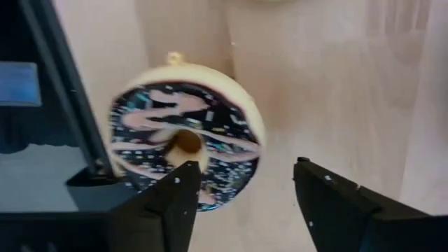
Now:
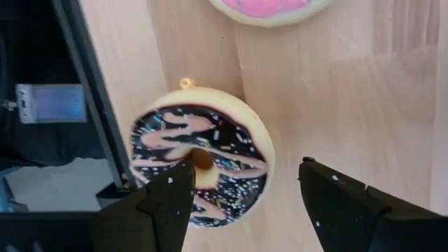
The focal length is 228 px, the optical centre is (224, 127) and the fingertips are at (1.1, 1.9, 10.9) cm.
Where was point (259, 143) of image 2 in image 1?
[253, 125]
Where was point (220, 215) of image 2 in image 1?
[210, 200]
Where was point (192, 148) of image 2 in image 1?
[180, 130]
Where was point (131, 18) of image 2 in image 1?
out of view
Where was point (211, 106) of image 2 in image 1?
[205, 84]
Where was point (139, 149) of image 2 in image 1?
[120, 131]
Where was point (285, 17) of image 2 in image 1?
out of view
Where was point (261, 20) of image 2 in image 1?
out of view
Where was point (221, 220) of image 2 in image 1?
[210, 205]
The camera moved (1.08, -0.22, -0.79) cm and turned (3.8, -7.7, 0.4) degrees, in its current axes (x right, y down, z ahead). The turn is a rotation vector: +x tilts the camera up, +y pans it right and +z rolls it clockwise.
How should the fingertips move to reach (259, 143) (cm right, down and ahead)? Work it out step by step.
Same point in image 1: (253, 125)
Lens distortion: small
Corrected for the turn = (253, 125) rotated by (-3.8, 7.7, -0.4) degrees = (285, 140)
Disparity in x = 285 − 259 = 26 px
Pixels from centre = 285 − 224 = 61 px
Depth = (focal length × move right − pixels from centre × move ahead) ÷ disparity = (228 × 1.08 − 61 × (-0.79)) ÷ 26 = (246.24 − (-48.19)) ÷ 26 = 294.43 ÷ 26 = 11.3 cm
Right of the camera = (x − centre x) × depth ÷ focal length = (259 − 224) × 11.3 ÷ 228 = 1.7 cm
Down from the camera = (y − centre y) × depth ÷ focal length = (143 − 127) × 11.3 ÷ 228 = 0.8 cm
From the fingertips = (right, down, depth) − fingertips = (1.7, 0.8, 11.3) − (1.1, 1.9, 10.9) = (0.6, -1.1, 0.4) cm
Would the fingertips close on that exact spot? maybe
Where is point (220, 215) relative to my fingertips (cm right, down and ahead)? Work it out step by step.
Same point in image 1: (210, 200)
Lens distortion: small
Corrected for the turn = (210, 200) rotated by (-3.8, 7.7, -0.4) degrees = (241, 217)
Disparity in x = 241 − 220 = 21 px
Pixels from centre = 241 − 224 = 17 px
Depth = (focal length × move right − pixels from centre × move ahead) ÷ disparity = (228 × 1.08 − 17 × (-0.79)) ÷ 21 = (246.24 − (-13.43)) ÷ 21 = 259.67 ÷ 21 = 12.4 cm
Right of the camera = (x − centre x) × depth ÷ focal length = (220 − 224) × 12.4 ÷ 228 = -0.2 cm
Down from the camera = (y − centre y) × depth ÷ focal length = (215 − 127) × 12.4 ÷ 228 = 4.8 cm
From the fingertips = (right, down, depth) − fingertips = (-0.2, 4.8, 12.4) − (1.1, 1.9, 10.9) = (-1.3, 2.9, 1.5) cm
Would the fingertips close on that exact spot? no
